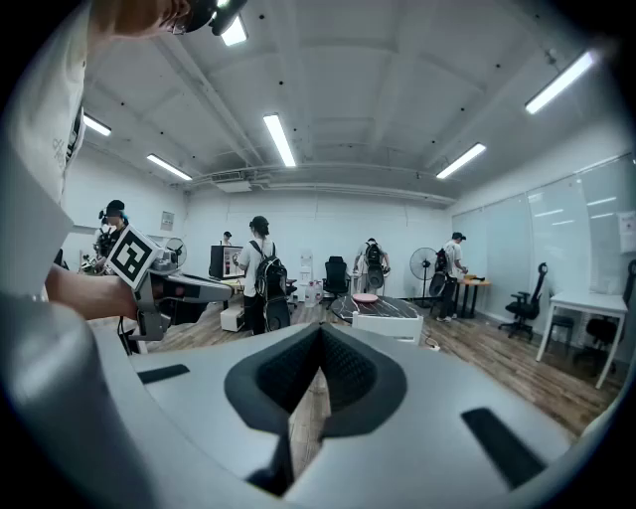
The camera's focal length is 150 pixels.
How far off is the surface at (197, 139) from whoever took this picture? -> From the viewpoint of this photo, the surface at (197, 139) is 2.16 meters away.
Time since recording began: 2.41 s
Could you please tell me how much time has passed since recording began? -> 2.41 seconds have passed since recording began.
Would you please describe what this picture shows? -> A wide-angle view from a gripper shows a bright room with a wood-look floor, where several people, some wearing backpacks, stand among tables, office chairs and fans.
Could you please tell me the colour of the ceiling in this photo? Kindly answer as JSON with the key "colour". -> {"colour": "white"}
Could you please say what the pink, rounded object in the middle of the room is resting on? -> The pink object is on a table with a dark, marble-patterned top.
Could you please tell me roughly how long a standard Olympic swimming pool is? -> 50 metres
